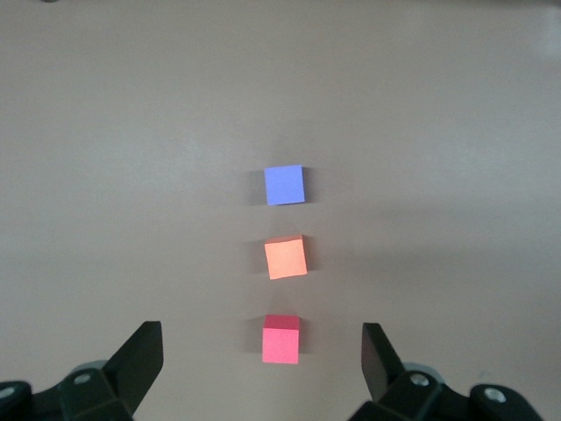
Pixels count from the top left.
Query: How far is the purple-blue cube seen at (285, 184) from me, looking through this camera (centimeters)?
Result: Roughly 55.2 cm from the viewpoint.
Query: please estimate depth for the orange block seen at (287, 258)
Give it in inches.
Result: The orange block seen at (287, 258) sits about 21.4 in away.
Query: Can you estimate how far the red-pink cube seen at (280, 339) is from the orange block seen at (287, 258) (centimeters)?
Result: I'd say 14.7 cm.
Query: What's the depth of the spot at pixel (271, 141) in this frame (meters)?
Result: Looks like 0.604 m.
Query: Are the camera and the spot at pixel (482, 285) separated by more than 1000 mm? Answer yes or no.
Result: No
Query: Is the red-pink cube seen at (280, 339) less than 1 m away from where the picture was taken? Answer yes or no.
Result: Yes
